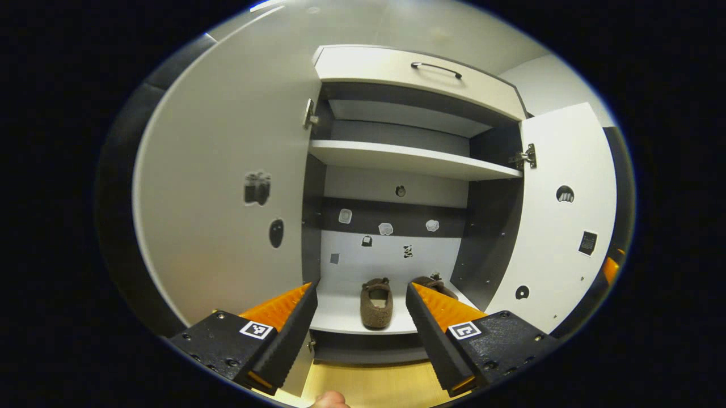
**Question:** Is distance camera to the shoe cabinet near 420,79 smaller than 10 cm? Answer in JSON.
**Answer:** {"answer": false}

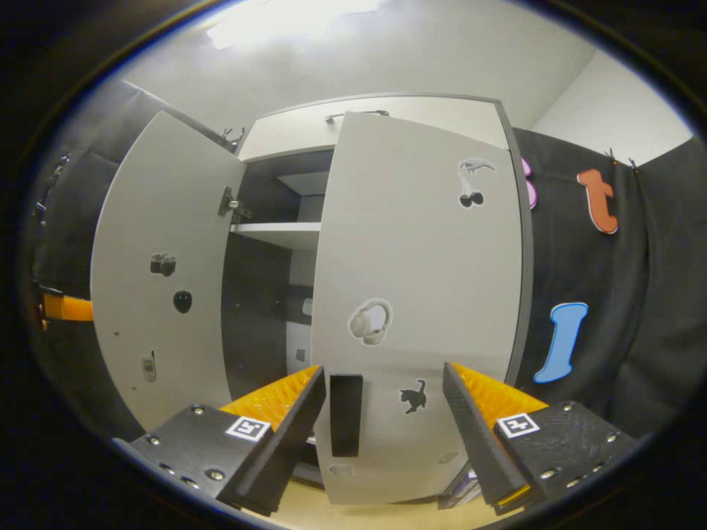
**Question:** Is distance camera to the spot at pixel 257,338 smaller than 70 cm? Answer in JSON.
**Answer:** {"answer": true}

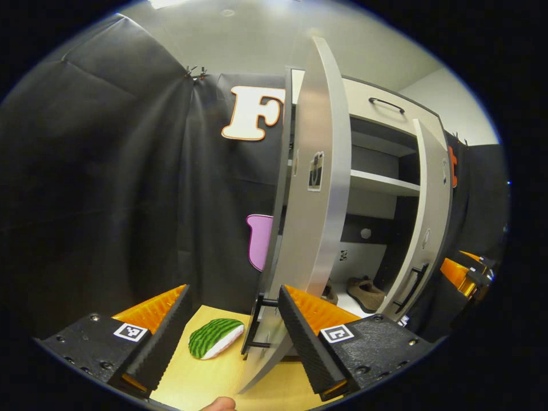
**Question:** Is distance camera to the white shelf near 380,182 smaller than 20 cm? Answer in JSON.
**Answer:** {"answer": false}

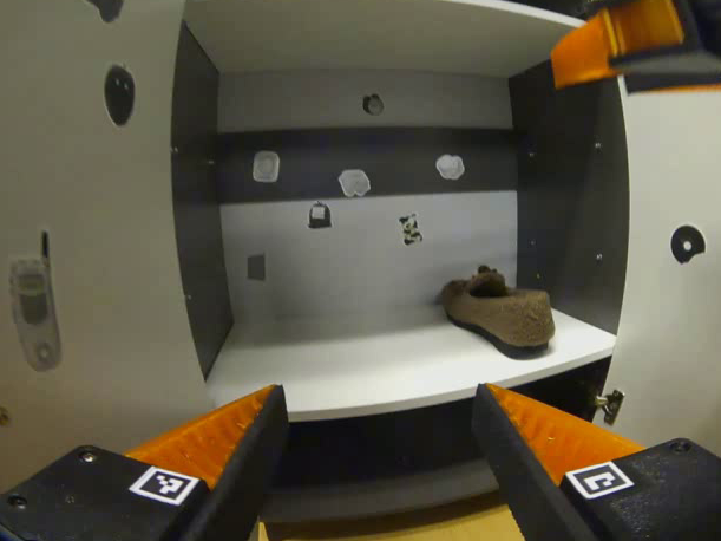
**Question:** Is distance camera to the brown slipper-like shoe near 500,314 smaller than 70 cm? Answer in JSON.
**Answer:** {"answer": true}

